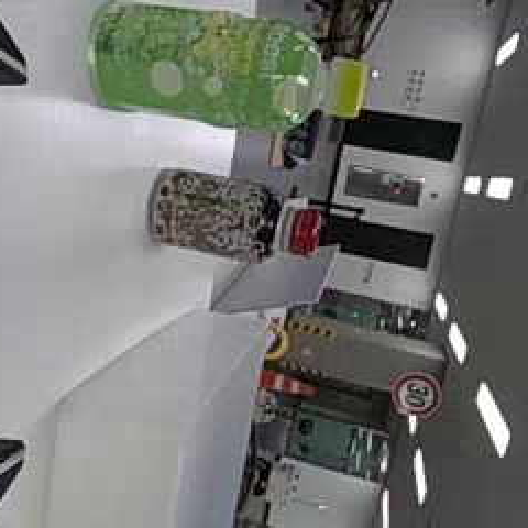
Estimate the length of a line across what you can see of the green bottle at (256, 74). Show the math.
Actual size ≈ 15.5 cm
Edge pixels: (90, 47), (362, 92)
Apparent size = sqrt((362 - 90)^2 + (92 - 47)^2) = 276 px
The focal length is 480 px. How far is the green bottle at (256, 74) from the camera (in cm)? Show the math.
Distance from the camera = focal length * actual size / apparent size = 480 * 15.5 / 276 = 27.0 cm
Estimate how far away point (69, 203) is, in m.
0.280
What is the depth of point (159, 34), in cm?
25.6
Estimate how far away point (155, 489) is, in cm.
30.4
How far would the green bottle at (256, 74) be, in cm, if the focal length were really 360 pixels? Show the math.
Distance from the camera = focal length * actual size / apparent size = 360 * 15.5 / 276 = 20.2 cm
